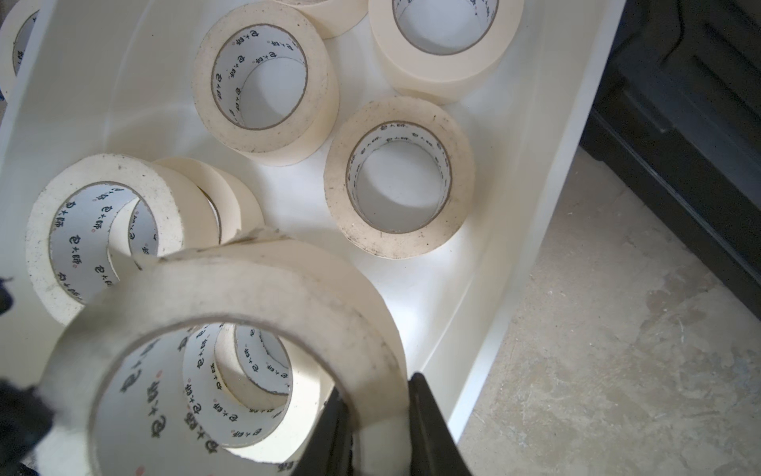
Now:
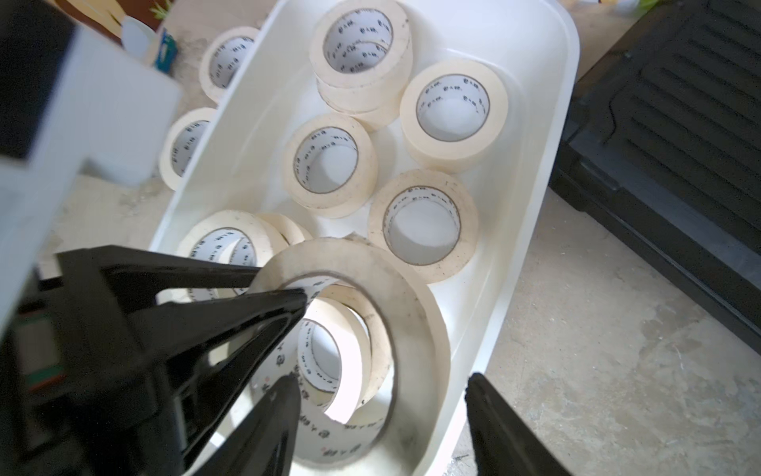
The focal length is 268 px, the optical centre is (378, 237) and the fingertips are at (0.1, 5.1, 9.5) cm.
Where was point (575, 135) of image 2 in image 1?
[623, 47]
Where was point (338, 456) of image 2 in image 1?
out of view
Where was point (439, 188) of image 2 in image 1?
[424, 125]
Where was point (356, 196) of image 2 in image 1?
[308, 135]
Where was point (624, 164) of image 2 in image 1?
[686, 93]
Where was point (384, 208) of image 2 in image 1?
[347, 153]
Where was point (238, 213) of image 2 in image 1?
[122, 159]
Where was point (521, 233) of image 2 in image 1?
[541, 201]
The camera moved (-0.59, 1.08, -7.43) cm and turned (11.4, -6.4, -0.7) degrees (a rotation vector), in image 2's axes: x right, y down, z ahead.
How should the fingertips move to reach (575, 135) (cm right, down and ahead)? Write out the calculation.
Same point in image 1: (623, 47)
Lens distortion: small
Without the rotation = (623, 47) rotated by (-11.4, 6.4, 0.7) degrees = (652, 106)
Disparity in x = 652 - 575 = 77 px
Pixels from centre = 652 - 378 = 274 px
Depth = (focal length * move right - pixels from centre * move ahead) / disparity = (268 * (-0.59) - 274 * (-7.43)) / 77 = (-158.12 - (-2035.82)) / 77 = 1877.7 / 77 = 24.4 cm
Right of the camera ≈ 18.0 cm
Down from the camera ≈ -8.7 cm
Offset = (right, down, depth) - fingertips = (18.0, -8.7, 24.4) - (0.1, 5.1, 9.5) = (17.9, -13.8, 14.9) cm
Would the fingertips close on that exact spot? no
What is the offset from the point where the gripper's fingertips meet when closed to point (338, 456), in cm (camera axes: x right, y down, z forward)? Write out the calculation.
Same point in image 1: out of view, so can't triangulate
Depth ≈ 11.9 cm
Right of the camera ≈ -1.8 cm
Down from the camera ≈ 9.1 cm
Offset = (right, down, depth) - fingertips = (-1.8, 9.1, 11.9) - (0.1, 5.1, 9.5) = (-1.9, 4.0, 2.4) cm
Would the fingertips close on that exact spot? no
